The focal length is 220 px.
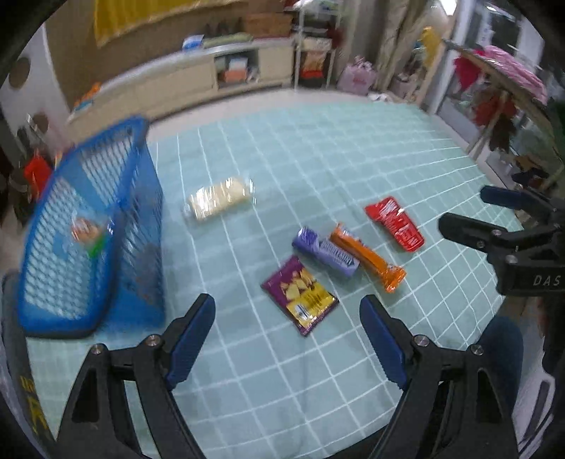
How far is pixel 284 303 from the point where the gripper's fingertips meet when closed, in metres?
0.10

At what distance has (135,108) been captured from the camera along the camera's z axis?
975 mm

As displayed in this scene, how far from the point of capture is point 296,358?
0.20 metres

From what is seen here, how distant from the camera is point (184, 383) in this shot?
0.558 feet

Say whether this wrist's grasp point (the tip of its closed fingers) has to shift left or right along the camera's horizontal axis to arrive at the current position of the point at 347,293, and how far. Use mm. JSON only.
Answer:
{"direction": "right", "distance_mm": 70}

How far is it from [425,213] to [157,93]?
1.54 metres

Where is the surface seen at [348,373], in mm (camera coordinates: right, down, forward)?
(64, 142, 186)

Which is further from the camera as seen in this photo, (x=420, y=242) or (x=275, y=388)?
(x=420, y=242)

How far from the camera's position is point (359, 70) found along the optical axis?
1226mm

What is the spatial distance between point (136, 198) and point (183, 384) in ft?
0.65

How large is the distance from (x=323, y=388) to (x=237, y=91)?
1671 mm

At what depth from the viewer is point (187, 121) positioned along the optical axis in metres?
1.12

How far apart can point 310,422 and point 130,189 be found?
276 millimetres

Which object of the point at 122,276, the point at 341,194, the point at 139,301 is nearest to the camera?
the point at 122,276

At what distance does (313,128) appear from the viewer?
389 millimetres

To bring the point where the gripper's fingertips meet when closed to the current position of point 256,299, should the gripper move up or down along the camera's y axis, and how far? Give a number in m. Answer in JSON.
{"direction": "down", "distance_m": 0.033}

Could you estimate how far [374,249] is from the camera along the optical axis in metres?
0.26

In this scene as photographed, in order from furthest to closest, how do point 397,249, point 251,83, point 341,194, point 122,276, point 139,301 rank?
point 251,83
point 341,194
point 397,249
point 139,301
point 122,276

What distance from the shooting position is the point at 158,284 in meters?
0.21

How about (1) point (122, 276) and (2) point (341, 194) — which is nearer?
(1) point (122, 276)

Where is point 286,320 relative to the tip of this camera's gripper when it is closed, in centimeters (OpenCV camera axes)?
(0.1, 5.3, 8.5)

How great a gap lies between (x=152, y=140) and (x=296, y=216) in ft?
4.10

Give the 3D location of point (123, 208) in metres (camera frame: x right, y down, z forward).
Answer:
(-0.125, -0.022, 0.131)

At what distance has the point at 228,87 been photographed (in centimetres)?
122.1

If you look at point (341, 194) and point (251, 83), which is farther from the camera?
point (251, 83)

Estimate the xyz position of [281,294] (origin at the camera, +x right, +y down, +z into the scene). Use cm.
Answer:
(-0.4, 6.1, 22.5)

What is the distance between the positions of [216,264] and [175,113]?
147.0 centimetres
